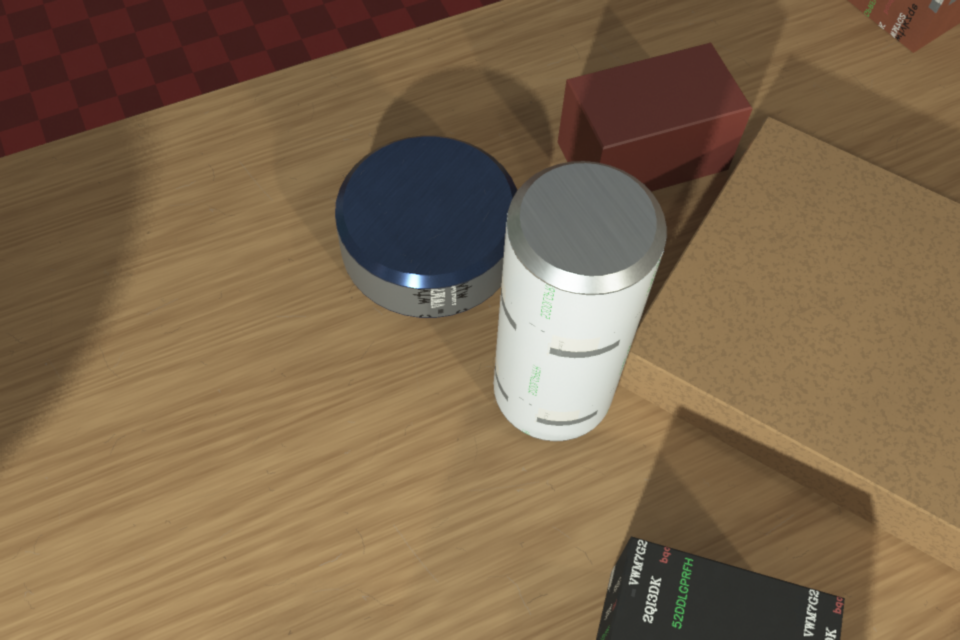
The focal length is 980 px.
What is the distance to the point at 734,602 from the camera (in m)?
0.341

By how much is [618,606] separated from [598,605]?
0.179 ft

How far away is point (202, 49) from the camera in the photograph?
5.046 ft

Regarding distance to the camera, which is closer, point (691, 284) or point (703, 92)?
point (691, 284)

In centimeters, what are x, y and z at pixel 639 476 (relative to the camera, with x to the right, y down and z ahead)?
(6.8, 6.7, 41.9)

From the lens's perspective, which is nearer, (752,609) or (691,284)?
(752,609)

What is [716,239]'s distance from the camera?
440 mm

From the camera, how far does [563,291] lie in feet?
1.025

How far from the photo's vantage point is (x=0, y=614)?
1.264 ft

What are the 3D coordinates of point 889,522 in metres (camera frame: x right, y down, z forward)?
(0.168, 0.083, 0.401)

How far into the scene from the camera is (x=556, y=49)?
1.762ft

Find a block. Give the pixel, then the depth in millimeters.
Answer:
(657, 117), 453 millimeters

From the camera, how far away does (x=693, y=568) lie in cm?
34.7

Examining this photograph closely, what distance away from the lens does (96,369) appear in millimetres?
437

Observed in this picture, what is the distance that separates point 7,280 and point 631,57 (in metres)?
0.339

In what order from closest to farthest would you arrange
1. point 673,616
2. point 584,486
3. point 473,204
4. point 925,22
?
point 673,616 → point 584,486 → point 473,204 → point 925,22

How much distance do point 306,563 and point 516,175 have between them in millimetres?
217

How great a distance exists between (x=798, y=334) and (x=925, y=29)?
221 millimetres
